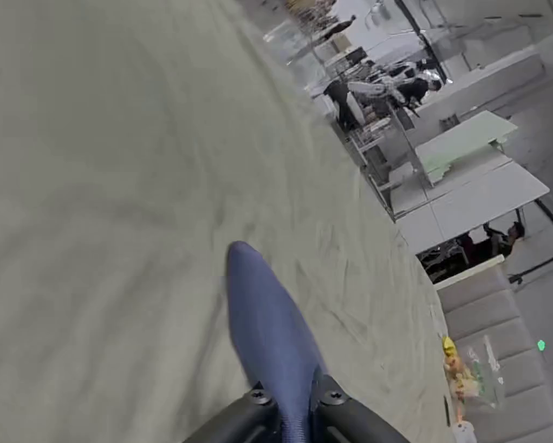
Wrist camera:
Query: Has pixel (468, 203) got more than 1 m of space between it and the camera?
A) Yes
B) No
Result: A)
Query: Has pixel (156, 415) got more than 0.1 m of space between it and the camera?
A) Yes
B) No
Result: A)
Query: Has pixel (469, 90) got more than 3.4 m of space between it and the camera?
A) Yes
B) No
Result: A)
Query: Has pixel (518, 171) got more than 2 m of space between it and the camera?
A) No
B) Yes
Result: B)
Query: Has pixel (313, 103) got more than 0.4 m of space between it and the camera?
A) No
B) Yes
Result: B)
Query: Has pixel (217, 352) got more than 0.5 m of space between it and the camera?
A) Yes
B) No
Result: B)
